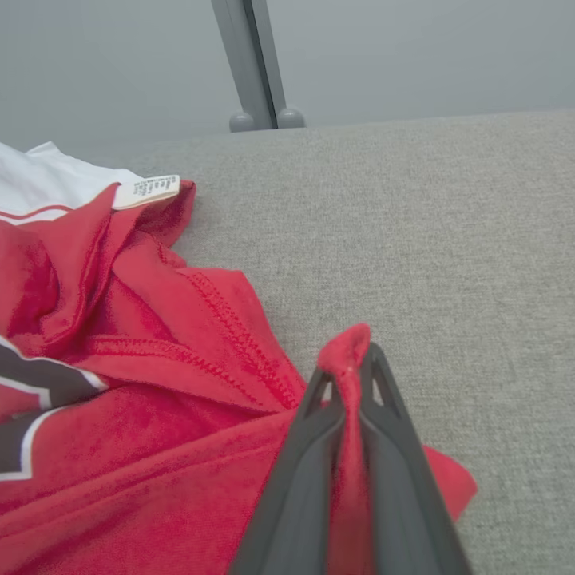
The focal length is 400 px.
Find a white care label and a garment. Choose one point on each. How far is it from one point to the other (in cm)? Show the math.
White care label: at (154, 188), depth ≈ 19.2 cm
Garment: at (69, 386), depth ≈ 12.5 cm
Gap in the image plane ≈ 8.5 cm
Depth gap = 19.2 - 12.5 = 6.7 cm
Total distance = √(gap in the image plane² + depth gap²) = √(8.5² + 6.7²) = 10.8 cm
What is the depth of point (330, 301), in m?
0.17
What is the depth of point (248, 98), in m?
0.58
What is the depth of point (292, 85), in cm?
56.3
